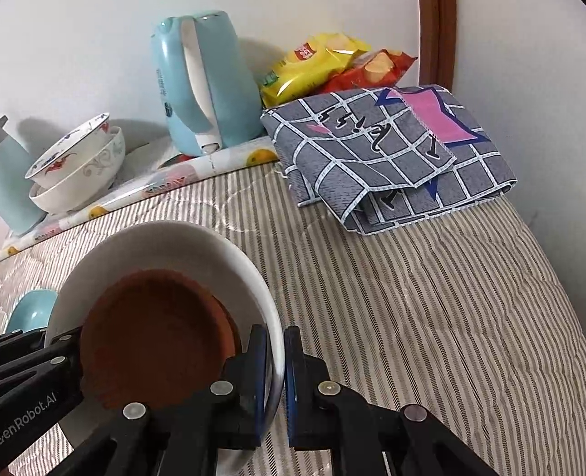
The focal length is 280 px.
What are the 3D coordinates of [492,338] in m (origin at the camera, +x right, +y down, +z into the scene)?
(0.173, 0.080, 0.183)

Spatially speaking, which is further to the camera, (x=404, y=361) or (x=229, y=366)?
(x=404, y=361)

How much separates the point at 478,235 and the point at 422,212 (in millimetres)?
69

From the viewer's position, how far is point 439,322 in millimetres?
200

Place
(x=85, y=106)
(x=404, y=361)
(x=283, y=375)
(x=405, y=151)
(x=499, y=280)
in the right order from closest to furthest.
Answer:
(x=283, y=375), (x=404, y=361), (x=499, y=280), (x=405, y=151), (x=85, y=106)

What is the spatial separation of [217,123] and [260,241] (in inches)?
6.92

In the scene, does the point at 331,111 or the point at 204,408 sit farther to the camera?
the point at 331,111

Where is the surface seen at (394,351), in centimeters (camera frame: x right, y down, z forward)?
(7.9, 8.5, 19.1)

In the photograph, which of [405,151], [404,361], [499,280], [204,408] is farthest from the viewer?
[405,151]

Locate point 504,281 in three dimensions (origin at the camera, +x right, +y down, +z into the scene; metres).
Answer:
(0.206, 0.036, 0.212)

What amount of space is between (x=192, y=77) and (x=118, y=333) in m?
0.295

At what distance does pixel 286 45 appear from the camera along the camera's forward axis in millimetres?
406

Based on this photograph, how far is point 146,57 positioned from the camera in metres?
0.355

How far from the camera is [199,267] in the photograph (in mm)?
130

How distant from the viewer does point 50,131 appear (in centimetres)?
37.1

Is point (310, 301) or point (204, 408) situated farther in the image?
point (310, 301)

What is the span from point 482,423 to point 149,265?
254 millimetres

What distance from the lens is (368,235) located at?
26.1cm

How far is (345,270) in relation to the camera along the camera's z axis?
241mm

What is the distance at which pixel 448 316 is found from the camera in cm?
20.1

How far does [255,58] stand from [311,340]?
0.452 metres

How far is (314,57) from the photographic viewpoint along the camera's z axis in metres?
0.350

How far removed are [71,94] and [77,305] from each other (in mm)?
483
